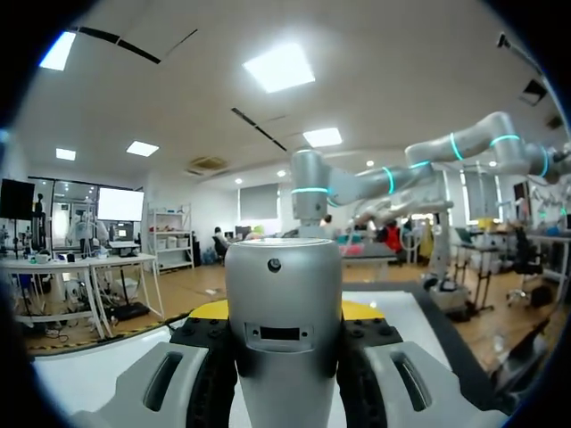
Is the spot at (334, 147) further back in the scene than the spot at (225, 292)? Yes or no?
Yes.
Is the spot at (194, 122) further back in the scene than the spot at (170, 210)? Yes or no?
No.
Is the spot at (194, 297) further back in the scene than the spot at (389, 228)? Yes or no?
No.
